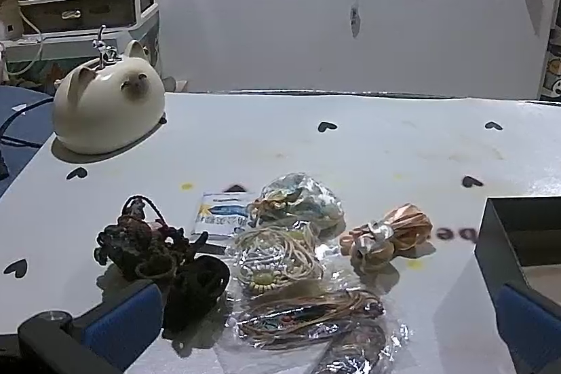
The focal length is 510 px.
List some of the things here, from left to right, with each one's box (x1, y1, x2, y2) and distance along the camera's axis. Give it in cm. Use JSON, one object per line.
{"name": "cream animal-shaped container", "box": [53, 31, 166, 155], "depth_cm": 61.5}
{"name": "clear plastic bag", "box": [225, 222, 324, 298], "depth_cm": 45.2}
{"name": "clear plastic bag", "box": [249, 172, 345, 236], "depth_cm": 51.0}
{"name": "copper ribbon bundle", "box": [339, 204, 433, 274], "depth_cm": 46.2}

